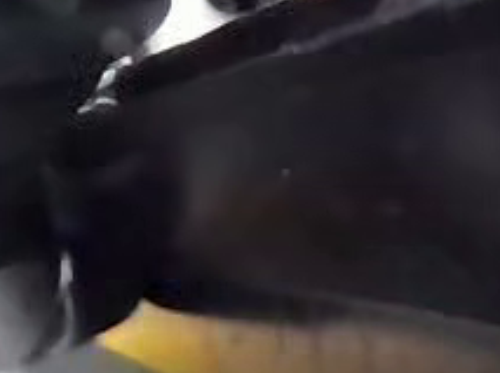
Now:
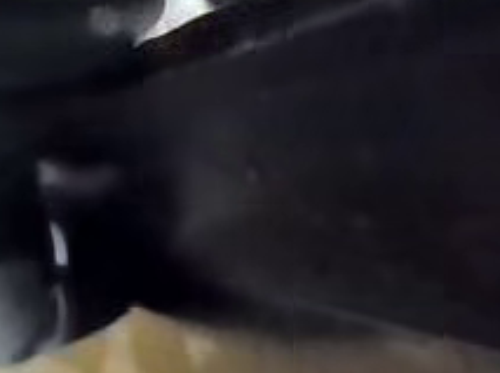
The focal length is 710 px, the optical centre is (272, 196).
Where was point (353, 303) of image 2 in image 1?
on the gripper
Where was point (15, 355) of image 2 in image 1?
on the gripper
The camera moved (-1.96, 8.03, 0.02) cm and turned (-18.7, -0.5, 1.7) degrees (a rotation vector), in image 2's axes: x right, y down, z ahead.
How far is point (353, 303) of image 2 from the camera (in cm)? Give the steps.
In image 1: it moves with the camera, so can't triangulate
Estimated depth ≈ 6.6 cm
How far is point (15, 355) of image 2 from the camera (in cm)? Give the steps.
In image 1: it moves with the camera, so can't triangulate
Estimated depth ≈ 8.8 cm
